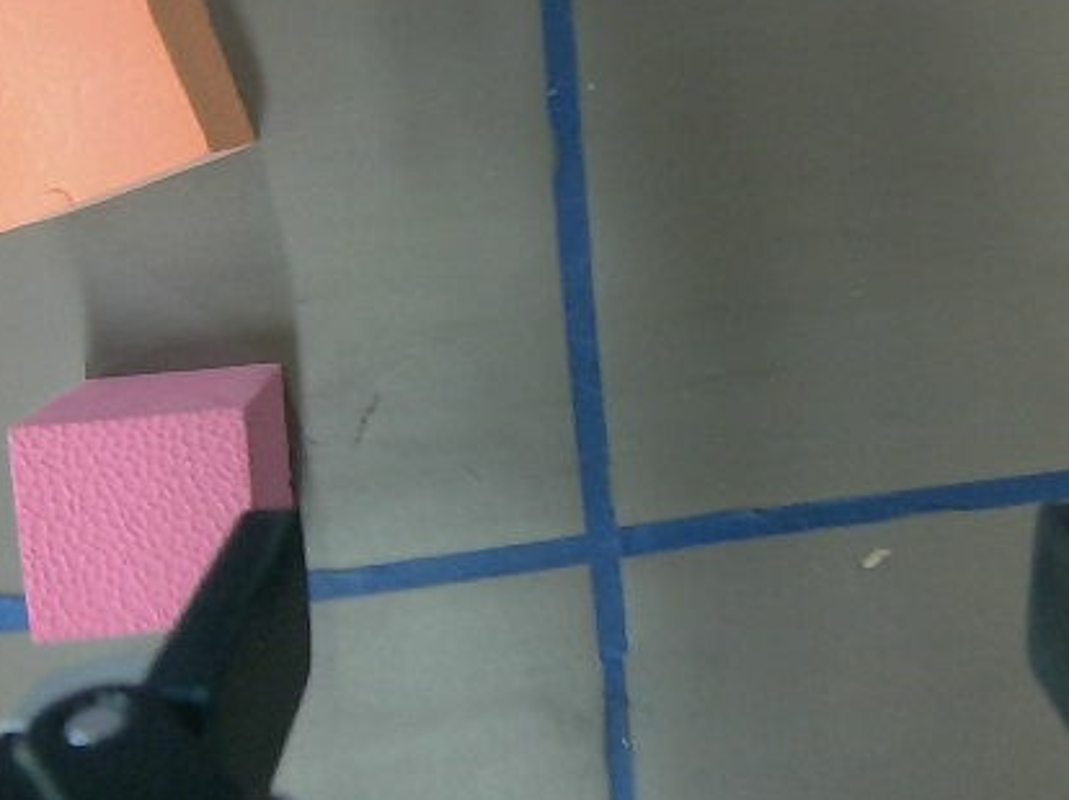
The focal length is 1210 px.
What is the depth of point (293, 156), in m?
0.361
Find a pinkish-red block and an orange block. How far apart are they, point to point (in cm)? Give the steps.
Pinkish-red block: at (138, 468), depth ≈ 30.9 cm
Orange block: at (71, 63), depth ≈ 29.4 cm
Difference across the image ≈ 10.2 cm
Depth difference = 30.9 - 29.4 = 1.5 cm
Total distance = sqrt(difference across the image^2 + depth difference^2) = sqrt(10.2^2 + 1.5^2) = 10.3 cm
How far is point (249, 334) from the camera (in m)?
0.367
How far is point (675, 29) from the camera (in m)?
0.367
